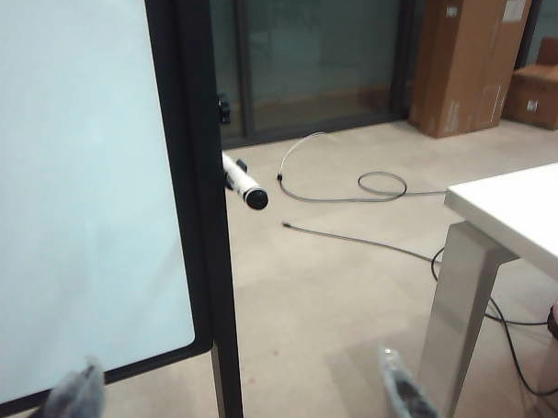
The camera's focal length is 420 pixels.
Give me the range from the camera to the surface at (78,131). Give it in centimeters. 26.9 cm.
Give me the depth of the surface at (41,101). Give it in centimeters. 25.3 cm.
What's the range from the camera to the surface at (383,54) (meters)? 2.594 m.
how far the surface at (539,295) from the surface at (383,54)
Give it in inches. 68.4 in.
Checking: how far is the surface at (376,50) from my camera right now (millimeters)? 2562 mm.
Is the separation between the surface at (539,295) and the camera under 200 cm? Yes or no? Yes.
